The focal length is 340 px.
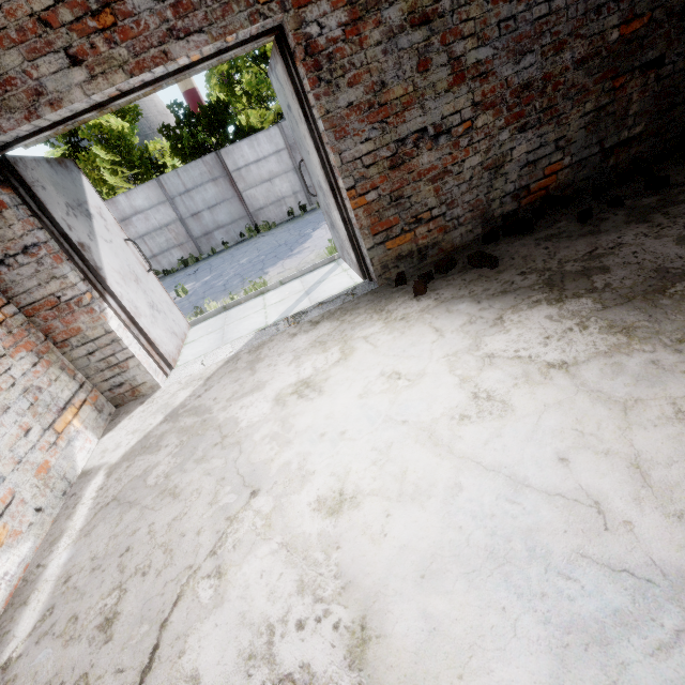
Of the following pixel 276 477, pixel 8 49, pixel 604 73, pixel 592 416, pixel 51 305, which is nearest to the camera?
pixel 592 416

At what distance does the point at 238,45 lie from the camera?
2572 millimetres

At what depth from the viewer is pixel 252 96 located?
20797 millimetres

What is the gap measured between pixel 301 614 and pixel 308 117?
343cm

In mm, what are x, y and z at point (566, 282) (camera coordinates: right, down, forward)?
(1574, -425, 2404)

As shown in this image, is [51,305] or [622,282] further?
[51,305]

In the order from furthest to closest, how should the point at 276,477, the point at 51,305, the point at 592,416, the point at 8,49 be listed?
the point at 51,305 → the point at 8,49 → the point at 276,477 → the point at 592,416

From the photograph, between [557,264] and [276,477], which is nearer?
[276,477]

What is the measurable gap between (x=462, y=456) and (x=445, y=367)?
0.66 m

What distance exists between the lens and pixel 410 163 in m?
3.04

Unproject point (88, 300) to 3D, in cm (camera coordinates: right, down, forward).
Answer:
(-217, -36, 292)

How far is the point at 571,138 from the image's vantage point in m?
3.29

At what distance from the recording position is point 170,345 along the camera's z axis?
12.7 ft

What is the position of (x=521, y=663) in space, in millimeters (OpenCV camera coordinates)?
(522, 934, 998)

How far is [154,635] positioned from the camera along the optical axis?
1.45m

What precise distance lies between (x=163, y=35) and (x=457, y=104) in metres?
2.27

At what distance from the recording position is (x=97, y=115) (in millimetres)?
3861

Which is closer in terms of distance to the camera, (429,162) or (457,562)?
(457,562)

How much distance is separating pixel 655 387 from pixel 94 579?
9.54 feet

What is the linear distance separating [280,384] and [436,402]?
1.25 meters

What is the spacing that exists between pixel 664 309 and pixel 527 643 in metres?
1.83

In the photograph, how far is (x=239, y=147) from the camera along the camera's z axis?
14867 mm

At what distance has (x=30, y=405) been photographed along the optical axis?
255 cm
